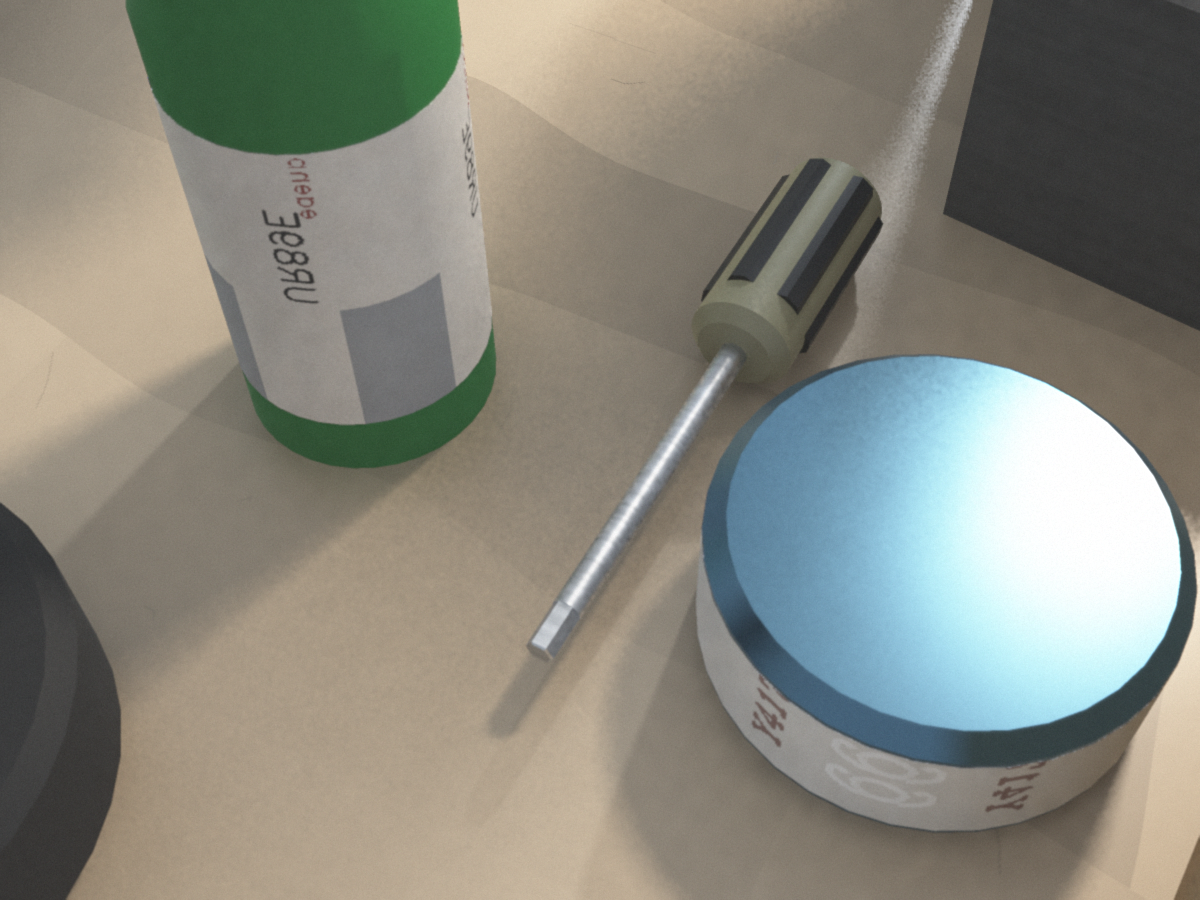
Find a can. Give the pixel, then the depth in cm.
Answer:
[940, 590], 24.9 cm

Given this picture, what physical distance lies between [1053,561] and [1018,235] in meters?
0.11

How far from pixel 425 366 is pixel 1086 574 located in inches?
5.04

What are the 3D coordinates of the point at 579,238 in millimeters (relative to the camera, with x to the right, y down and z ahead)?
(-5, -49, 348)

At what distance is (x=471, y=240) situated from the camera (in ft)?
0.93

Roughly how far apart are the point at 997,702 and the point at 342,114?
0.14 metres

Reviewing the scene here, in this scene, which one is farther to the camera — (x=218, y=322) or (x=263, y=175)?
(x=218, y=322)

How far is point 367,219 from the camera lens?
0.26m

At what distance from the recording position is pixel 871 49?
388mm

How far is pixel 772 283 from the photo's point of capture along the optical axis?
1.007ft

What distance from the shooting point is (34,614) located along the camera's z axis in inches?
9.79

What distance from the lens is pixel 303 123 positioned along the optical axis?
0.773ft

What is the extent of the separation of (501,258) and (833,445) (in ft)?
0.36

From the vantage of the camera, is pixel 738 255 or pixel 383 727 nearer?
pixel 383 727

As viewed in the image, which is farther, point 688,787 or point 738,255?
point 738,255

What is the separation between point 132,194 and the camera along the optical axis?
0.36m

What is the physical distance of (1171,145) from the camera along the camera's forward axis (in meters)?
0.30

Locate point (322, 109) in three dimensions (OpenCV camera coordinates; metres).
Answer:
(-0.044, -0.053, 0.234)
